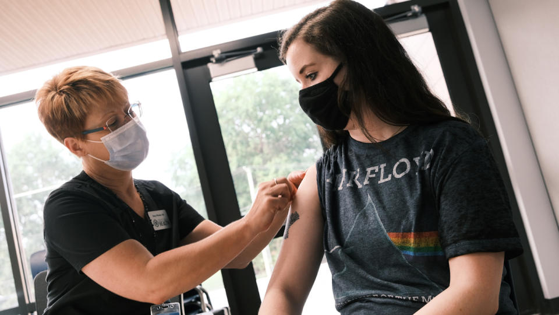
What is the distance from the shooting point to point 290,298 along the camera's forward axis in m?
1.26

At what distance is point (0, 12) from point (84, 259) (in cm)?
263

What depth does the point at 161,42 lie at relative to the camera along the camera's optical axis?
361 centimetres

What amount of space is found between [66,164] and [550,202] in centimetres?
368

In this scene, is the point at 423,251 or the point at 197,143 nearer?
the point at 423,251

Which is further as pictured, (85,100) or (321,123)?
(85,100)

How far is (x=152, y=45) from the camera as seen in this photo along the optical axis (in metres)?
3.60

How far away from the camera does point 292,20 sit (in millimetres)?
3492

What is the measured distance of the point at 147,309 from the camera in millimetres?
1595

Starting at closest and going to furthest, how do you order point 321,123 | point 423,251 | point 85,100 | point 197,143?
1. point 423,251
2. point 321,123
3. point 85,100
4. point 197,143

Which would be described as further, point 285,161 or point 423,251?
point 285,161

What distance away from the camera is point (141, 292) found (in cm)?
140

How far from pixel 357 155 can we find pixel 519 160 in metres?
2.39

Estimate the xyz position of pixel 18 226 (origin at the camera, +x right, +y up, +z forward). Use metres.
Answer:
(-2.09, -0.55, 3.53)

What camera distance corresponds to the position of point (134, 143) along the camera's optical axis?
1770mm

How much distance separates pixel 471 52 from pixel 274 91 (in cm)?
150

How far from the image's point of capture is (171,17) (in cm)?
329

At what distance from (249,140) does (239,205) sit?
482mm

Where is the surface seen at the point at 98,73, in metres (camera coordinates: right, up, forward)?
(-0.71, 0.33, 1.72)

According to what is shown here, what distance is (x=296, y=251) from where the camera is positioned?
133cm

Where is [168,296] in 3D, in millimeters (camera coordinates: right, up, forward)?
(-357, -445, 1415)

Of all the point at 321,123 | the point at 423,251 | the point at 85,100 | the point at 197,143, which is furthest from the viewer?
the point at 197,143

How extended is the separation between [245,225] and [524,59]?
254 cm
